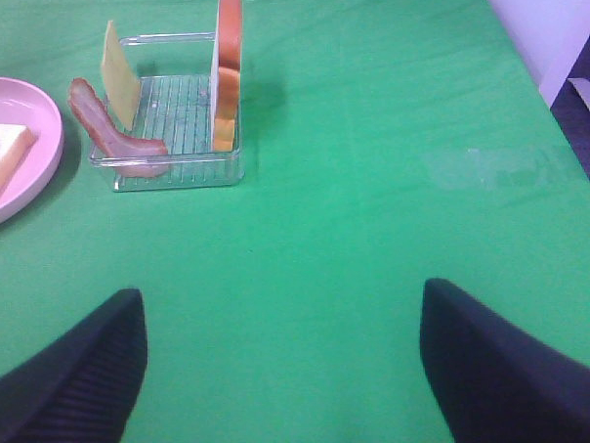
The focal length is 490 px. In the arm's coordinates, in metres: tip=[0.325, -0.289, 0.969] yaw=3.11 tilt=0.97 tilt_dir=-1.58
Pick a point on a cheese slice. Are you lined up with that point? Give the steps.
Cheese slice: pixel (14, 139)
Spot straight below the gripper: below the image
Error right in the image ~ -0.253 m
Error up in the image ~ 0.272 m
Image right, in the arm's axes = (cos(yaw), sin(yaw)) = (cos(3.11), sin(3.11)) = (-1.000, 0.032)
Image up, in the arm's axes = (-sin(yaw), cos(yaw)) = (-0.032, -1.000)
Move = error right * image right + error up * image up = -0.253 * (-1.000, 0.032) + 0.272 * (-0.032, -1.000) = (0.244, -0.280) m
New position = tip + move = (0.325, -0.289) + (0.244, -0.280) = (0.569, -0.569) m
Length of the move = sqrt(0.244**2 + (-0.280)**2) = 0.371 m
Lined up (within 0.02 m)? 0.371 >= 0.02, so no
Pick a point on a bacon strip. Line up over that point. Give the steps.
Bacon strip: pixel (115, 144)
Spot straight below the gripper: below the image
Error right in the image ~ -0.149 m
Error up in the image ~ 0.254 m
Image right, in the arm's axes = (cos(yaw), sin(yaw)) = (cos(3.11), sin(3.11)) = (-1.000, 0.032)
Image up, in the arm's axes = (-sin(yaw), cos(yaw)) = (-0.032, -1.000)
Move = error right * image right + error up * image up = -0.149 * (-1.000, 0.032) + 0.254 * (-0.032, -1.000) = (0.141, -0.259) m
New position = tip + move = (0.325, -0.289) + (0.141, -0.259) = (0.466, -0.548) m
Length of the move = sqrt(0.141**2 + (-0.259)**2) = 0.295 m
Already lined up (within 0.02 m)? 0.295 >= 0.02, so no
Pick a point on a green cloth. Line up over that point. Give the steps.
Green cloth: pixel (408, 155)
Spot straight below the gripper: below the image
Error right in the image ~ 0.133 m
Error up in the image ~ 0.263 m
Image right, in the arm's axes = (cos(yaw), sin(yaw)) = (cos(3.11), sin(3.11)) = (-1.000, 0.032)
Image up, in the arm's axes = (-sin(yaw), cos(yaw)) = (-0.032, -1.000)
Move = error right * image right + error up * image up = 0.133 * (-1.000, 0.032) + 0.263 * (-0.032, -1.000) = (-0.141, -0.259) m
New position = tip + move = (0.325, -0.289) + (-0.141, -0.259) = (0.184, -0.548) m
Length of the move = sqrt((-0.141)**2 + (-0.259)**2) = 0.295 m
Already lined up (within 0.02 m)? 0.295 >= 0.02, so no
